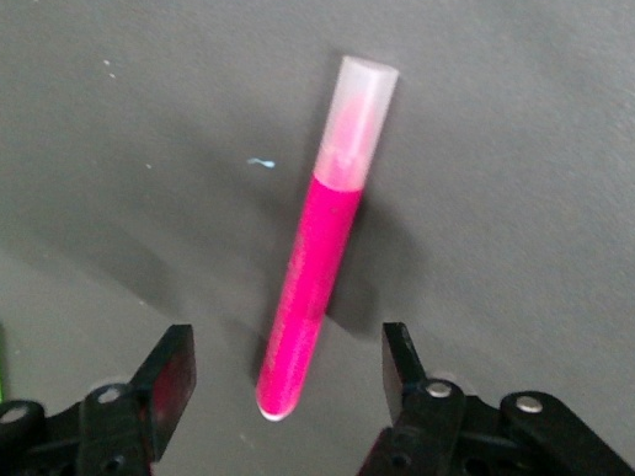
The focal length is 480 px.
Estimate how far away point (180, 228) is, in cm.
16.3
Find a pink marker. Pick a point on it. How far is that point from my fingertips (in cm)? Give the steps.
Where the fingertips would meet: pixel (288, 366), depth: about 16.4 cm
Pink marker: pixel (366, 85), depth: about 12.9 cm
Ahead = object depth - fingertip depth = 12.9 - 16.4 = -3.5 cm
Right of the fingertips: about 2.3 cm
Down from the fingertips: about -8.9 cm
Straight-line distance = sqrt(ahead^2 + right^2 + down^2) = sqrt((-3.5)^2 + 2.3^2 + (-8.9)^2) = 9.8 cm
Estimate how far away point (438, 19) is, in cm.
12.5
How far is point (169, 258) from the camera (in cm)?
16.8
